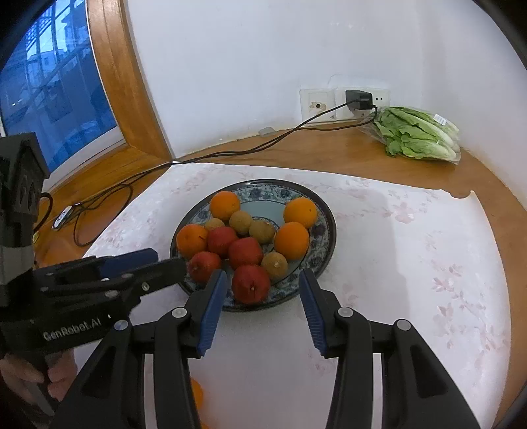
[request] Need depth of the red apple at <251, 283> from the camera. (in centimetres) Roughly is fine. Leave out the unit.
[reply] 14
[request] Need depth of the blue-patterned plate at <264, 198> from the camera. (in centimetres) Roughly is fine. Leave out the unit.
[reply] 26
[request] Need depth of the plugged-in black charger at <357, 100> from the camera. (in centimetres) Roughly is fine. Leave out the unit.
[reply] 35
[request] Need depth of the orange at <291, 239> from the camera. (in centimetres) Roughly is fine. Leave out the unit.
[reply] 18
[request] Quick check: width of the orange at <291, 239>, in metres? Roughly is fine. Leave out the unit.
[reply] 0.03
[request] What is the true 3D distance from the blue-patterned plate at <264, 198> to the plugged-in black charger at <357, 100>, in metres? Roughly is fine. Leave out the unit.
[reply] 0.32
